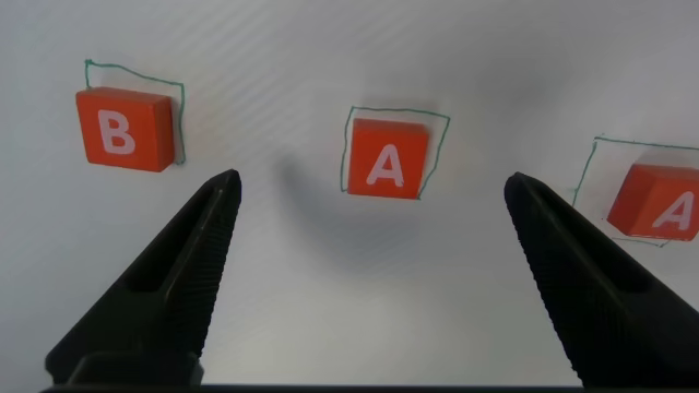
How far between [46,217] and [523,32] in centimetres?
23.2

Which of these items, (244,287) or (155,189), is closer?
(155,189)

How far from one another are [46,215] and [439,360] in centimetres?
22.8

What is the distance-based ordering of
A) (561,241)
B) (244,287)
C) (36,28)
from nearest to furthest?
(561,241) → (36,28) → (244,287)

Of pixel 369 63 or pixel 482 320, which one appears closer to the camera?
pixel 369 63

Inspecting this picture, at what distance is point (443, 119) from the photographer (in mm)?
148

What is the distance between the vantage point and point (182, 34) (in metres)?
0.14

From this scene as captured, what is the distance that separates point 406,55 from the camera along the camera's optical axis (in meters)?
0.14

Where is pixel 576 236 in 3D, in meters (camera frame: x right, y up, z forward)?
(0.061, -0.011, 0.092)

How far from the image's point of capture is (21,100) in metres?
0.15

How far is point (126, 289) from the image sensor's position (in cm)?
7.4

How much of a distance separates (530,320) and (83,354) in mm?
207

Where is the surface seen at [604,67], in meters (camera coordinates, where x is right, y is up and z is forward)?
(0.103, 0.050, 0.137)

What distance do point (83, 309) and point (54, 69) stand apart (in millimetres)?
134

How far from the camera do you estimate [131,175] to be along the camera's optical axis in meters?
0.16

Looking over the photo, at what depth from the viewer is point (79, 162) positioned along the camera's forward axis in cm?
16.0

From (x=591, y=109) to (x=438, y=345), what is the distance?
0.15 m

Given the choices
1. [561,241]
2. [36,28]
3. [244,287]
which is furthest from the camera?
[244,287]

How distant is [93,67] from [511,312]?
23.3cm

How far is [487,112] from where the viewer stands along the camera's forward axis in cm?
14.6

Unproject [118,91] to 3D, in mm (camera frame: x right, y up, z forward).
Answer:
(-91, 42, 142)

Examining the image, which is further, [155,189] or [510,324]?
[510,324]

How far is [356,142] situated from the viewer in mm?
139
